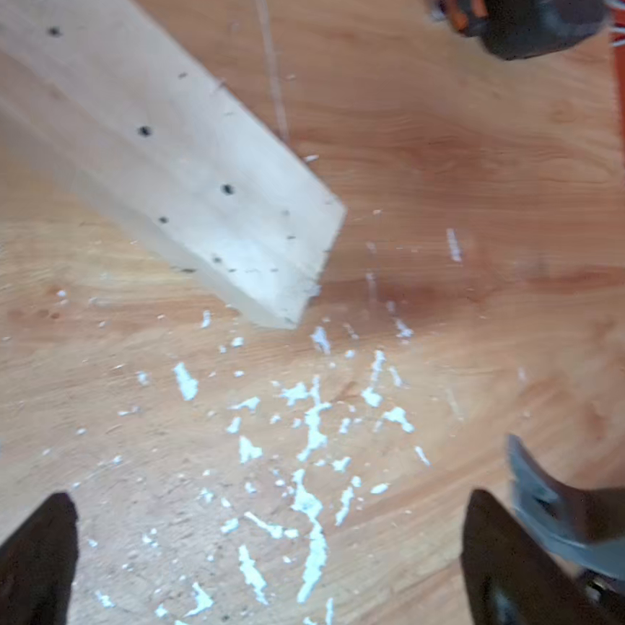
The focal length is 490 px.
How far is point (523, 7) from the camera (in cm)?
42.4
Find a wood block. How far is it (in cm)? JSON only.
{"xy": [47, 50], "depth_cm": 20.5}
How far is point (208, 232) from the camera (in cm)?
23.8
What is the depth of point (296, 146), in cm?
32.8
